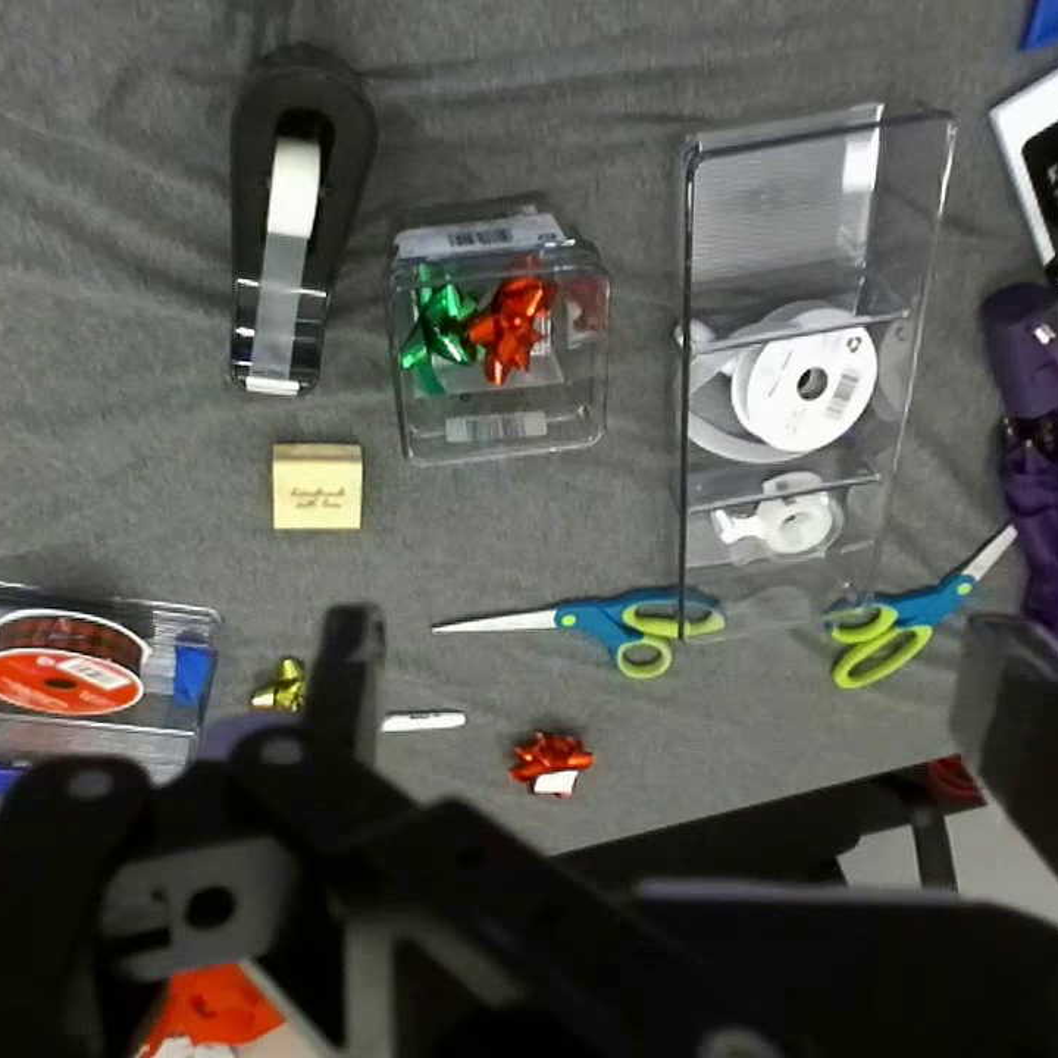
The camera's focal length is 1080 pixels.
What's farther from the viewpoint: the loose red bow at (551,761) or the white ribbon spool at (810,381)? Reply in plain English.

The loose red bow is more distant.

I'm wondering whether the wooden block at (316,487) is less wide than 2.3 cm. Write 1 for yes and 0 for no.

0

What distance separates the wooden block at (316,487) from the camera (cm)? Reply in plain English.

The depth is 63.9 cm.

